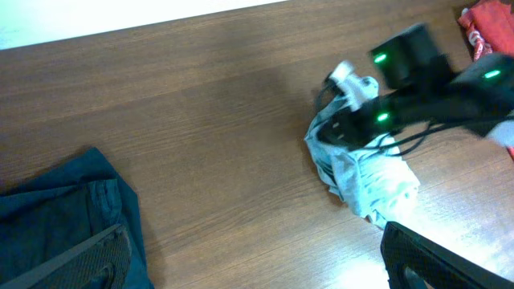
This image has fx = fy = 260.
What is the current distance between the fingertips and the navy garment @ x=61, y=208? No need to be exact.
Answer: approximately 0.41 m
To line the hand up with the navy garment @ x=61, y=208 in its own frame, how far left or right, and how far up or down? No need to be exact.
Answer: left 0.29 m / down 0.18 m
